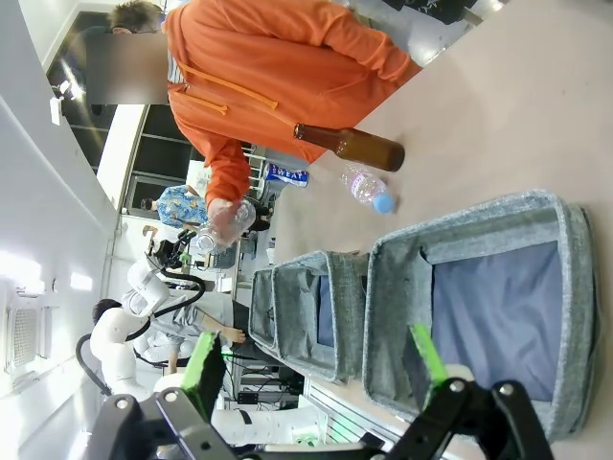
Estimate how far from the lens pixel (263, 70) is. 73.1 centimetres
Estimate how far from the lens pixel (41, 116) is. 211.3 centimetres
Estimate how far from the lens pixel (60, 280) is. 320.6 centimetres
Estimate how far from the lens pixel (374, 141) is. 54.7 centimetres
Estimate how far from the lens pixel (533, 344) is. 28.7 centimetres
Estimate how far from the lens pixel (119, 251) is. 523.0 centimetres
